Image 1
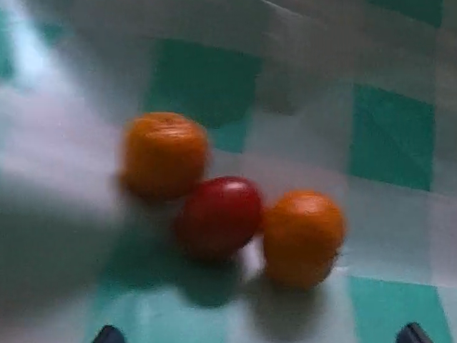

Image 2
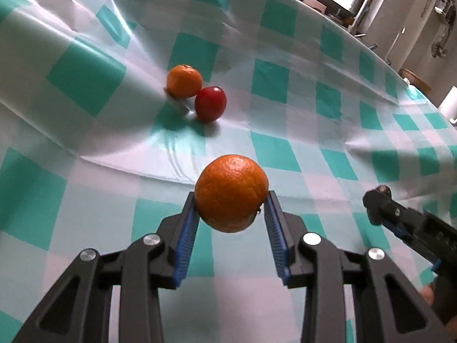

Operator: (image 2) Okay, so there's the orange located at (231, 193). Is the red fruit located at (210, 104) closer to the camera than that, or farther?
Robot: farther
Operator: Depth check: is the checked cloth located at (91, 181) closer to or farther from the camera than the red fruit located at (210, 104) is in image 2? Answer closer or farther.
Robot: closer
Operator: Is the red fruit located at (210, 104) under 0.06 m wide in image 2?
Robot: Yep
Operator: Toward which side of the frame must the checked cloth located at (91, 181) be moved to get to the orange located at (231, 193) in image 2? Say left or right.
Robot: right
